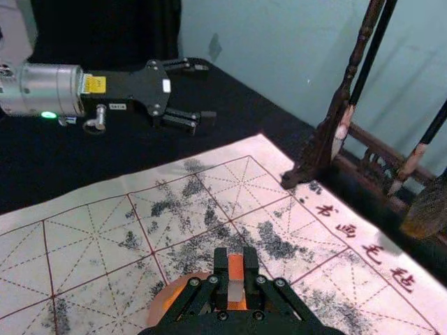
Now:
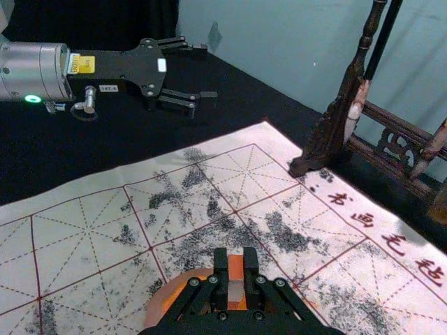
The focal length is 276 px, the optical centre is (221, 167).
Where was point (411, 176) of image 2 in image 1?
[389, 194]
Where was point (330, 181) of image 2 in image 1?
[318, 193]
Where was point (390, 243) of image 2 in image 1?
[369, 252]
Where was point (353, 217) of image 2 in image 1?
[337, 228]
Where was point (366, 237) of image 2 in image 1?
[348, 247]
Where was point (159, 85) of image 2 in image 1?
[164, 105]
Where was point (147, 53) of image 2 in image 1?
[152, 74]
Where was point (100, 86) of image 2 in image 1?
[110, 105]
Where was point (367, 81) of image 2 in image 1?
[352, 106]
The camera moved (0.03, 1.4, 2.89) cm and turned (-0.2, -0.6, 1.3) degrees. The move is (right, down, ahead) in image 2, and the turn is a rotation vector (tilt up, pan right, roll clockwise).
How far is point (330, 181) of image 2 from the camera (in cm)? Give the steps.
Match in image 1: (318, 193)
Lens distortion: small
Without the rotation = (318, 193) rotated by (0.2, 0.6, -1.3) degrees = (322, 190)
Shift in y = 190 - 181 = 9 px, too small to triangulate
Depth ≈ 35.1 cm
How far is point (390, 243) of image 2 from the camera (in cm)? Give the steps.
Match in image 1: (369, 252)
Lens distortion: small
Without the rotation = (369, 252) rotated by (0.2, 0.6, -1.3) degrees = (374, 248)
Shift in x = 374 - 390 = -16 px
Pixels from centre = 374 - 221 = 153 px
Depth = (focal length × move right - pixels from centre × move ahead) / shift = (276 × 0.03 - 153 × 2.89) / (-16) = (8.28 - 442.17) / (-16) = -433.89 / (-16) = 27.1 cm
